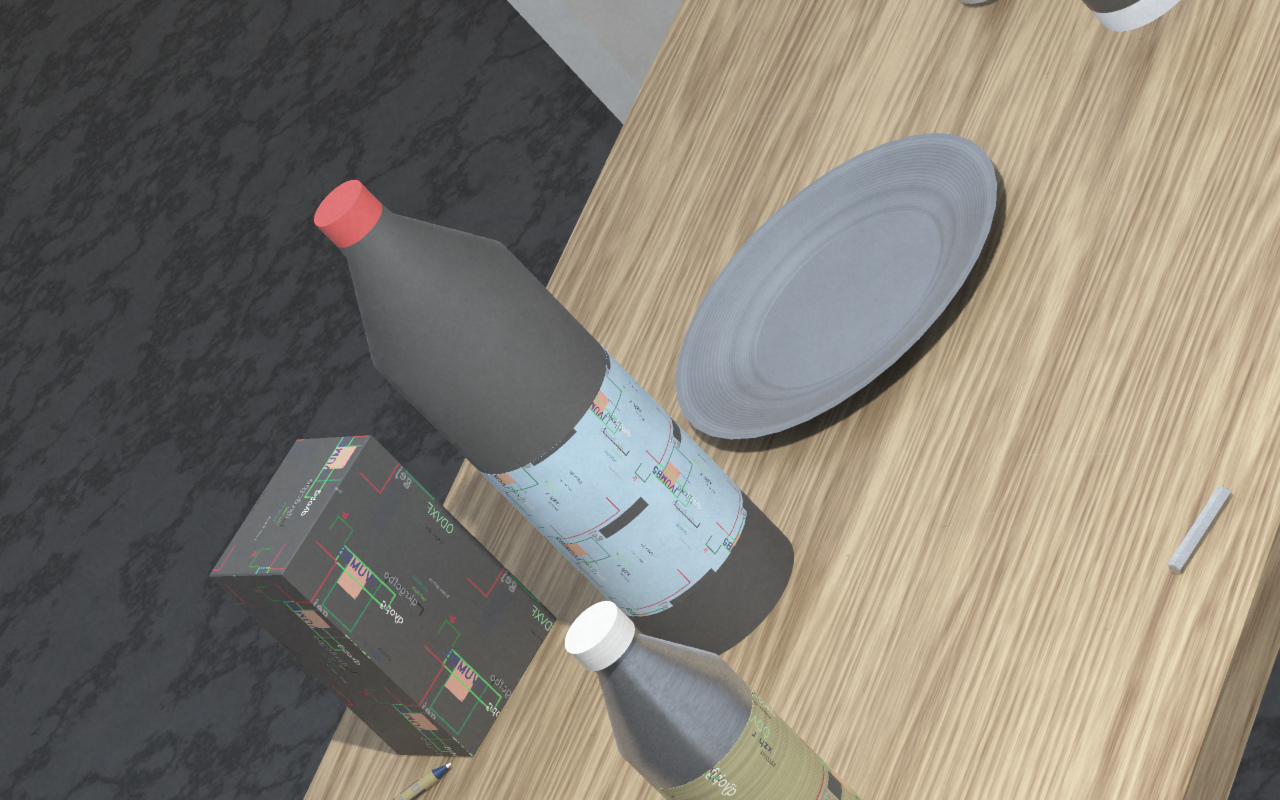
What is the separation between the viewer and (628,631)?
226.7 cm

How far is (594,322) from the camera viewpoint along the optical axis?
2890 mm

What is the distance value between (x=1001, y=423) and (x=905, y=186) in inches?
9.54

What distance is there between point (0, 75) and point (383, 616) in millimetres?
3719

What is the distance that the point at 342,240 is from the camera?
8.042 feet

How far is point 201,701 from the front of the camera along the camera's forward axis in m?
4.826

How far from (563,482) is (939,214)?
1.044 ft

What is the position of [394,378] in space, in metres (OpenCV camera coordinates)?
(-0.120, -0.011, 2.477)

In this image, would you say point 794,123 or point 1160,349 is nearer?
point 1160,349

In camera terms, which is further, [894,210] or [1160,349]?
[894,210]

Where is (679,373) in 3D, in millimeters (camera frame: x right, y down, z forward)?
(22, -14, 2752)

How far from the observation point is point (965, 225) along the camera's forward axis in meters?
2.670

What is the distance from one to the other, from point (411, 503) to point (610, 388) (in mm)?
179

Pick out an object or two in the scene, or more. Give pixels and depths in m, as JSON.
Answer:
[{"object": "bottle", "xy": [559, 426], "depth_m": 2.486}]

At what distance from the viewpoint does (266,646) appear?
481.5cm

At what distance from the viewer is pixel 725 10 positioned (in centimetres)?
304.6

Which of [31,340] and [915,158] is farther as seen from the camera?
[31,340]

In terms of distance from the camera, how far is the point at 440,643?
2.645 metres
